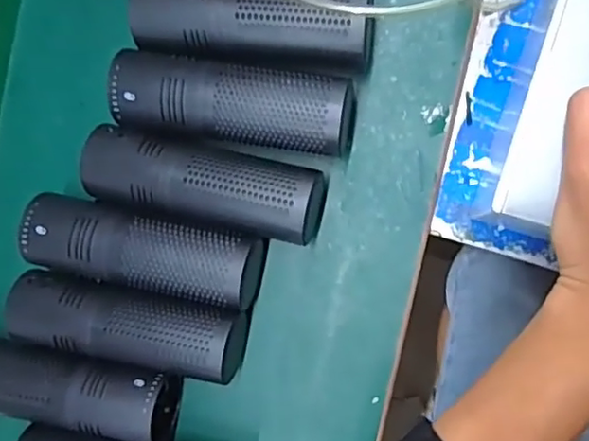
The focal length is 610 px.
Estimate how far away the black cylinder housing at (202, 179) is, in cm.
43.9
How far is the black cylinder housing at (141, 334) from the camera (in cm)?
44.9
